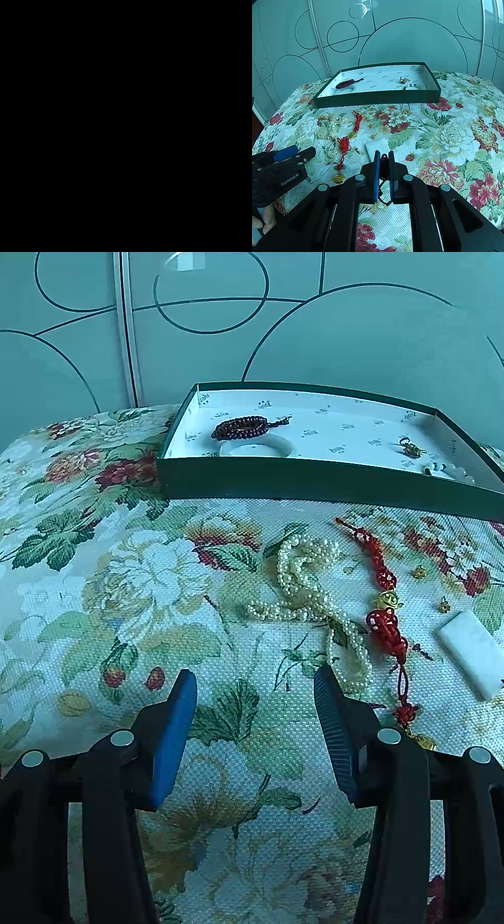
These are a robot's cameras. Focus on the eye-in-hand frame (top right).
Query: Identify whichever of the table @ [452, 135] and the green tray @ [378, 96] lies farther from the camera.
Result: the green tray
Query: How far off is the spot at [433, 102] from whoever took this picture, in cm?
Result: ~25.5 cm
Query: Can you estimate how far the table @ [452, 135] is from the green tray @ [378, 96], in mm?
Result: ~177 mm
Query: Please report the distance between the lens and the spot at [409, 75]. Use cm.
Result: ~37.0 cm
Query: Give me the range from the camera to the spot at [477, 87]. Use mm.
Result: ~290 mm
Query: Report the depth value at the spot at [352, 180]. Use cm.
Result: ~6.9 cm
